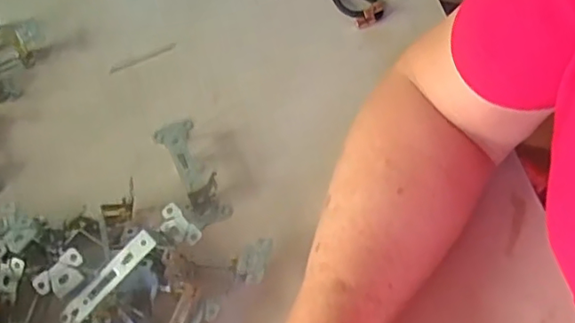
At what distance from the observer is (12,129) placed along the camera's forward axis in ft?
1.72

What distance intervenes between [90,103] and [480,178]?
335 mm

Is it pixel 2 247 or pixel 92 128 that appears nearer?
pixel 2 247

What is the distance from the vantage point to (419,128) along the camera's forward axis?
372mm

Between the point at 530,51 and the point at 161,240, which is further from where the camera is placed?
the point at 161,240

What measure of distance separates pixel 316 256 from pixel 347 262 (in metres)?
0.02

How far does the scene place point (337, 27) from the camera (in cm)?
55.3

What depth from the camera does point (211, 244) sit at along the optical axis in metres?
0.43

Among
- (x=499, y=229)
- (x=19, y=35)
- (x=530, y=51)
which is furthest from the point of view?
(x=19, y=35)

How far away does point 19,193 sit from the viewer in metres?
0.49

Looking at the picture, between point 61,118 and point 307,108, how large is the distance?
207mm

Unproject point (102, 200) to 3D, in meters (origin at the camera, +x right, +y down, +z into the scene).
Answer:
(-0.145, 0.031, 0.490)

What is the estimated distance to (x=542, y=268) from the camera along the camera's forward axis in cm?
39.0

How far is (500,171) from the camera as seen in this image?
0.42 metres

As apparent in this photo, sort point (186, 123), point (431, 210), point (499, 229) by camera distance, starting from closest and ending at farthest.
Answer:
point (431, 210) < point (499, 229) < point (186, 123)

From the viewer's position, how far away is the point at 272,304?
15.58 inches

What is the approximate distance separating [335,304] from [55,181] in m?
0.28

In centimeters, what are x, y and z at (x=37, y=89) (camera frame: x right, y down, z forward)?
(-21.9, -6.4, 55.2)

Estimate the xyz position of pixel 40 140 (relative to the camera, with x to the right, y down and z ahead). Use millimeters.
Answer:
(-201, -17, 513)

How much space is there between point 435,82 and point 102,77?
0.31 m

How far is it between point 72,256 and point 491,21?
283 mm

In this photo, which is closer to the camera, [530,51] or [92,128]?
[530,51]

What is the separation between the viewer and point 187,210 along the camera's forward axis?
0.45 metres
